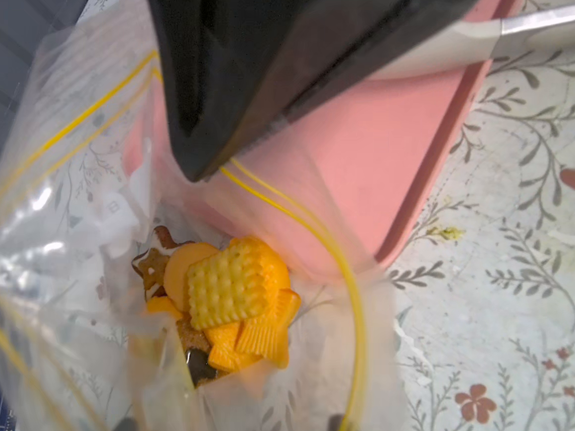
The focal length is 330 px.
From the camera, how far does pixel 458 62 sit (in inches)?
7.27

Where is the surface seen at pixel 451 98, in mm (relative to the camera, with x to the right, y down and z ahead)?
(82, -56, 196)

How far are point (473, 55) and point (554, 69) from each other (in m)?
0.041

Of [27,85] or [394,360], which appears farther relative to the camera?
[27,85]

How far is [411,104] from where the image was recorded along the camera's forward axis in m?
0.202

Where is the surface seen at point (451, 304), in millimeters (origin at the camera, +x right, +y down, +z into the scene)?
(73, 39, 165)

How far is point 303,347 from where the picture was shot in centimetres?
17.4

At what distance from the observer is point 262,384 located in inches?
6.72

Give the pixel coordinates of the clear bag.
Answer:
(43,235)

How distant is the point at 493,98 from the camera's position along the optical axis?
0.633 feet

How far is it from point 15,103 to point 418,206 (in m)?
0.460

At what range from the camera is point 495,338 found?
0.156 m

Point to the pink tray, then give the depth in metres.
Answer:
(372, 163), 0.197 metres

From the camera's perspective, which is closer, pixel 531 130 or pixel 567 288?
pixel 567 288

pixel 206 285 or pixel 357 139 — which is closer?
pixel 206 285

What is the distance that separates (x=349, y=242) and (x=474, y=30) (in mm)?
103

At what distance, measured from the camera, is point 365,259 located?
179mm

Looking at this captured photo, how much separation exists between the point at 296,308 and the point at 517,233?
4.05 inches

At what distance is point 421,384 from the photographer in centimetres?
15.7
